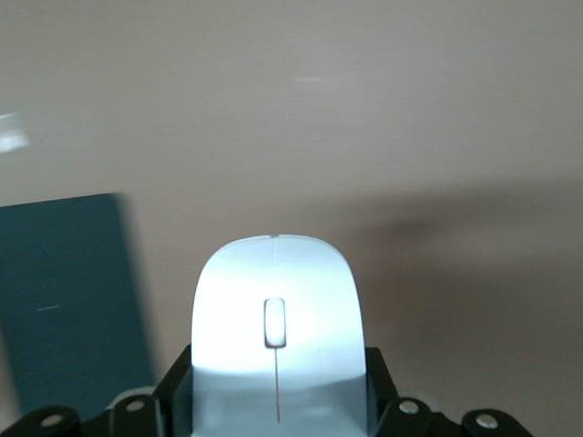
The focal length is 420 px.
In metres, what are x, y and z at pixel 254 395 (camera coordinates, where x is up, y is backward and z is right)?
(-0.057, -0.135, -0.012)

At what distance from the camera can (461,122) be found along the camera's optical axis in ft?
0.889

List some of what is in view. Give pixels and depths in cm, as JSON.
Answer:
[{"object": "mouse", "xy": [277, 334], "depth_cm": 13.9}]

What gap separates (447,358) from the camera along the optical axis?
30.5 centimetres

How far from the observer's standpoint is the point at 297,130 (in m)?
0.297

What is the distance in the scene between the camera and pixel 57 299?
37.6cm

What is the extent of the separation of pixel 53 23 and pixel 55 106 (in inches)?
2.50

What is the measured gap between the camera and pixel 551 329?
28.4cm

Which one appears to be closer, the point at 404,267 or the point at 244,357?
the point at 244,357

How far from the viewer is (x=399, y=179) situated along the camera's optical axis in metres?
0.288

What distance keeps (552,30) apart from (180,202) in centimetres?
28.3

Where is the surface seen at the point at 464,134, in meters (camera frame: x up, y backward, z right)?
(0.056, -0.272, 0.116)

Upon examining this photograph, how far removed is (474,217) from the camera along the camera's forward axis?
0.281 meters

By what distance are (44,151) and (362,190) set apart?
26.4 cm

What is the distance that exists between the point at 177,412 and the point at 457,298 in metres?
0.224

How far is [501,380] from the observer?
0.981 feet

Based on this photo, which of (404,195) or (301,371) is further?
(404,195)

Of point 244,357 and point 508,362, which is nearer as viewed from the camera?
point 244,357
